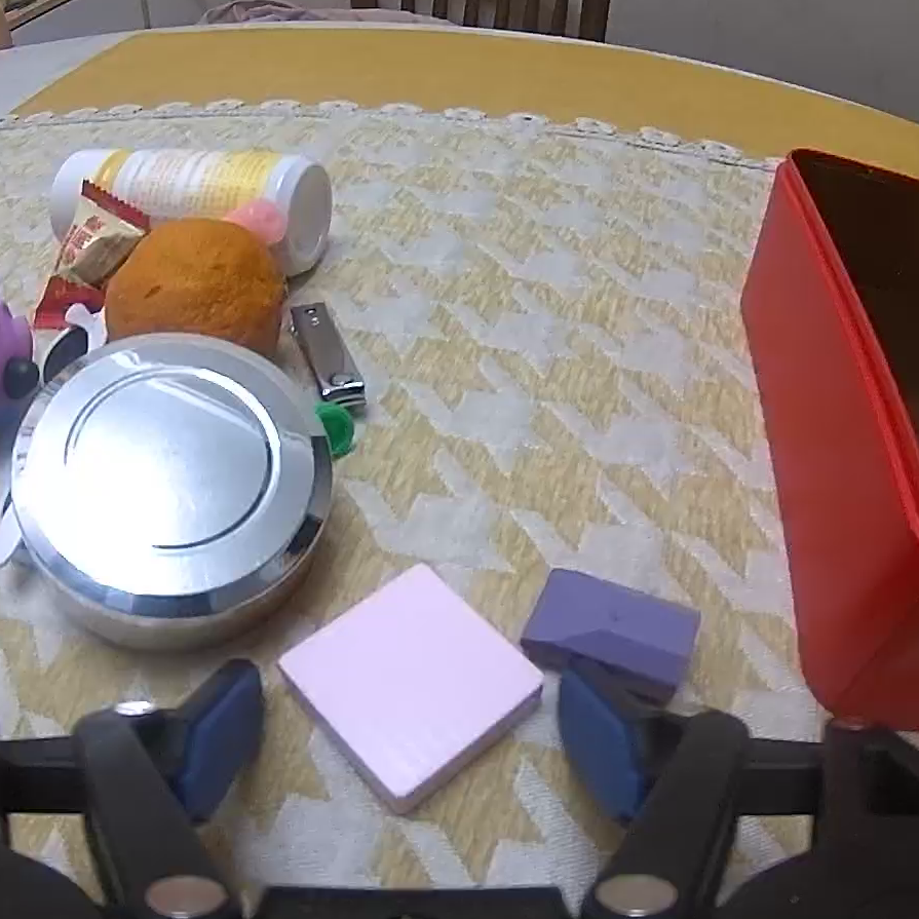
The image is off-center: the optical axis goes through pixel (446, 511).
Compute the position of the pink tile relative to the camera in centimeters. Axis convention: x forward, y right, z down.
[15.8, -0.1, 3.8]
